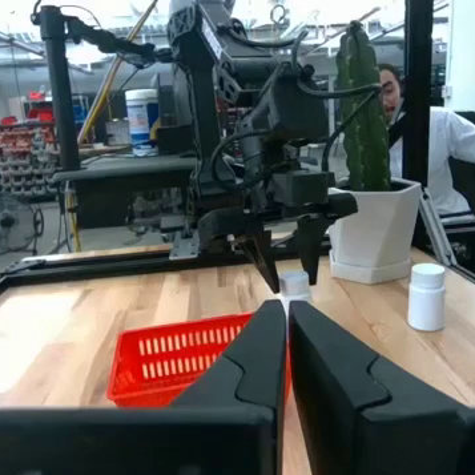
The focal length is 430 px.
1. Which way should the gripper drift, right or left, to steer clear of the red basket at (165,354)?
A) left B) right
B)
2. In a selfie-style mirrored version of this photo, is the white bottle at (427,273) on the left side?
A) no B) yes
B)
